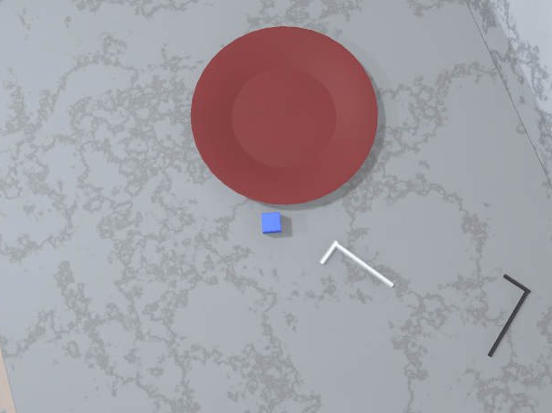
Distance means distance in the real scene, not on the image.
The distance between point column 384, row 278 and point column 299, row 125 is 20.1 centimeters.
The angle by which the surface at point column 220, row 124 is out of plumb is 71°.
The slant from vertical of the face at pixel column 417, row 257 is 90°.
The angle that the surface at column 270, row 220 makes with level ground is 0°.
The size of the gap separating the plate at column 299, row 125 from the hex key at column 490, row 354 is 20.0 centimeters.
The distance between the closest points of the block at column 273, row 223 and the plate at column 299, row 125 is 0.9 centimeters.
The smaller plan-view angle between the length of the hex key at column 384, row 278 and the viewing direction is 49°.
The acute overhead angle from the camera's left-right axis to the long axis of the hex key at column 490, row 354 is 56°.
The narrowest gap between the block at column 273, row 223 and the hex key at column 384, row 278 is 5.4 centimeters.
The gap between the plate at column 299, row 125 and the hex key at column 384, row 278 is 5.1 centimeters.
